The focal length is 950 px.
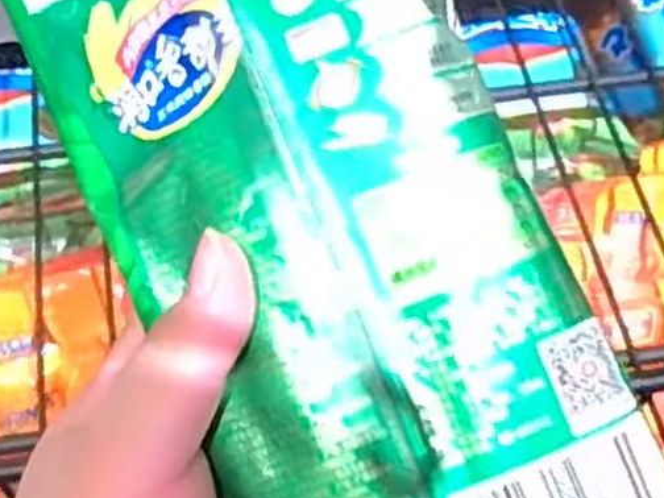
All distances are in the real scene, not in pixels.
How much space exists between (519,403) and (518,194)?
1.81 inches

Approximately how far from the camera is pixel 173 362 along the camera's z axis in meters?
0.20

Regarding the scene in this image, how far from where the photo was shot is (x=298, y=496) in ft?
0.68

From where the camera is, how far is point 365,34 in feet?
0.70

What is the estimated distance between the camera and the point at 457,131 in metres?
0.21

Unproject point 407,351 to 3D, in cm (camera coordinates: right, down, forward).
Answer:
(1.6, 2.2, 20.5)

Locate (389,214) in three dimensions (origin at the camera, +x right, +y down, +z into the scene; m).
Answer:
(0.012, -0.007, 0.208)

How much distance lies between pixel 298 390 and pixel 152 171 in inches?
2.44

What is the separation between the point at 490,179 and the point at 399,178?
20 millimetres

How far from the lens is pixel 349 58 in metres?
0.21

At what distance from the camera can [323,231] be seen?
208mm

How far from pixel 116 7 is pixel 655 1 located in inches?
16.57

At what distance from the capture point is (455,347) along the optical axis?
20.7 cm

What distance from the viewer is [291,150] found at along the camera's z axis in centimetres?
21.0

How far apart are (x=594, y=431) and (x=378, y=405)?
0.05m

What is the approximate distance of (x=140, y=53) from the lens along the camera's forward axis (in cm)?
22.0

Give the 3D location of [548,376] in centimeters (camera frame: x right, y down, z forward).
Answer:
(4.6, 2.8, 20.8)

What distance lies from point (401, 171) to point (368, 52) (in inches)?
1.10
